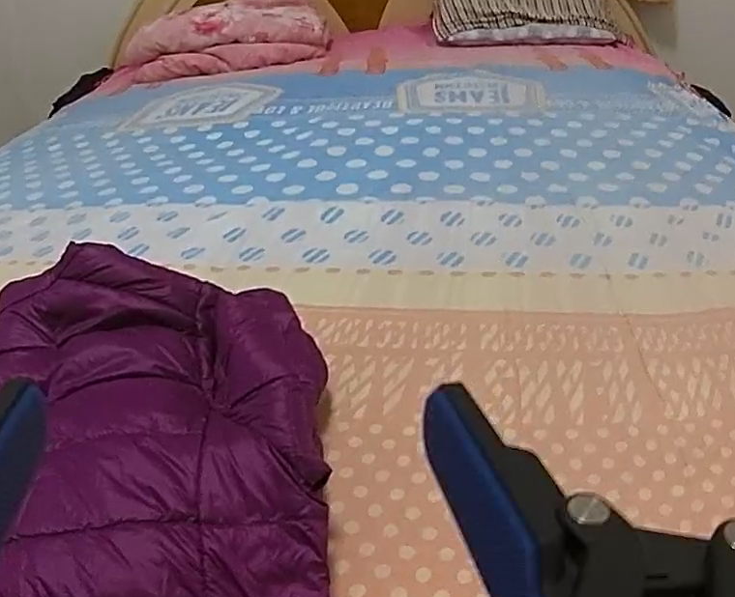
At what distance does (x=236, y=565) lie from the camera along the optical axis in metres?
0.269

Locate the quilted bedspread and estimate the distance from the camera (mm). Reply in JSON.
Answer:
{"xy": [586, 444], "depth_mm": 402}

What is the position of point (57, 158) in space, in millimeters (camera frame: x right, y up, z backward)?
(-600, 270, -1026)

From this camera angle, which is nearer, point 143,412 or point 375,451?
point 143,412

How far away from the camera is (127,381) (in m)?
0.351

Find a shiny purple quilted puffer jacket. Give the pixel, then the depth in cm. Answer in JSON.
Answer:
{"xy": [151, 464], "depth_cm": 29.6}

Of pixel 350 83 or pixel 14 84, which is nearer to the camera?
pixel 350 83

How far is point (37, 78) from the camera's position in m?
2.126

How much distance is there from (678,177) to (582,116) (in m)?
0.288

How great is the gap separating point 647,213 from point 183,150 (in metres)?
0.758

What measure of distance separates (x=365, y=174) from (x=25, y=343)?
1.816ft

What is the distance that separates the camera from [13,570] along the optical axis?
0.239 metres

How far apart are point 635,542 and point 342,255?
0.581 meters

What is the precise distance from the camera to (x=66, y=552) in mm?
248

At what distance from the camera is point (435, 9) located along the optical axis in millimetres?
1614

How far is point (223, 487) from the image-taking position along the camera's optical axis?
0.296 meters

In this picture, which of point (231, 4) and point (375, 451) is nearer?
point (375, 451)

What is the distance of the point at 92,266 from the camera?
0.408m

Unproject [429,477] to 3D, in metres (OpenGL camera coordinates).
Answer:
(0.045, -0.119, -0.384)
